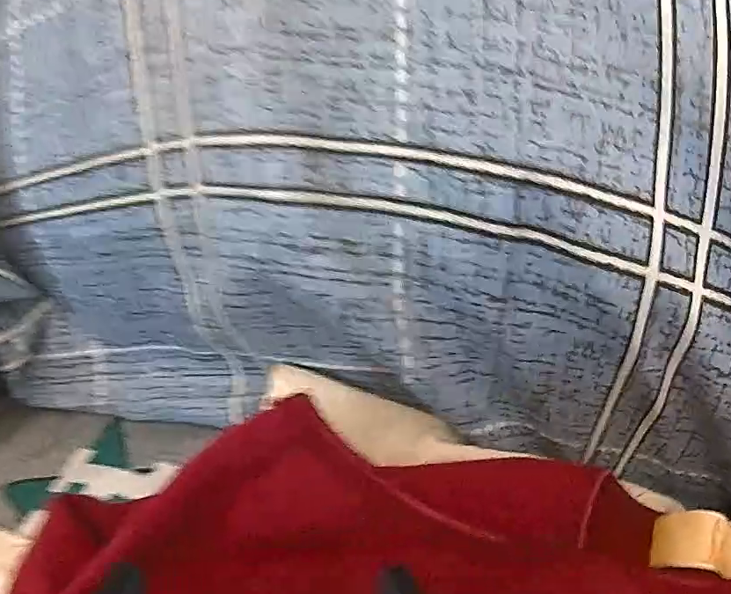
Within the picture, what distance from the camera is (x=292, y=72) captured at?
0.143 m

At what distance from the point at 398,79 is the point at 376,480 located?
0.107m

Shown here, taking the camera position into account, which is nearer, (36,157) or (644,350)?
(644,350)

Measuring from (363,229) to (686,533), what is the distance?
0.135 m

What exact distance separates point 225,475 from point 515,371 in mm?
92

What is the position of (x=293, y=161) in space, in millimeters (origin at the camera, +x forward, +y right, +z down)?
(150, -19, -39)

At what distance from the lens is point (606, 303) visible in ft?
0.464

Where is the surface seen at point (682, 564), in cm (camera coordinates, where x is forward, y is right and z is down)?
(13.1, 10.2, 7.2)

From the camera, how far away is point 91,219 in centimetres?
18.1

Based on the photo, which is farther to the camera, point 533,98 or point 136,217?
point 136,217

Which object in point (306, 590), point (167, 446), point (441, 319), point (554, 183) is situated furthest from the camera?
point (167, 446)

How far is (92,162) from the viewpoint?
0.171 meters

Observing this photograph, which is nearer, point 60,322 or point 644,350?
point 644,350

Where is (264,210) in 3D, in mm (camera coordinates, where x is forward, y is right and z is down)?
(156, -29, -26)

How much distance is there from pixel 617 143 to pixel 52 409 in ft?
0.828

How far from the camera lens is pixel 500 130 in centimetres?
13.6

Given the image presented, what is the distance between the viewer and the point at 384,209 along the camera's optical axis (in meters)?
0.149

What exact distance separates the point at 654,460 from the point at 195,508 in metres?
0.149

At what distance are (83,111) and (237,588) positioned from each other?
16.2 centimetres

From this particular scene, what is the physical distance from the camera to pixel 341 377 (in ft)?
0.607

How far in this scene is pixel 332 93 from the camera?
14.3 centimetres

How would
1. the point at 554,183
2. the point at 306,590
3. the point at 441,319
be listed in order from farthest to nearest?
the point at 441,319 → the point at 554,183 → the point at 306,590

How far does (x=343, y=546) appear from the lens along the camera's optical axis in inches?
4.89
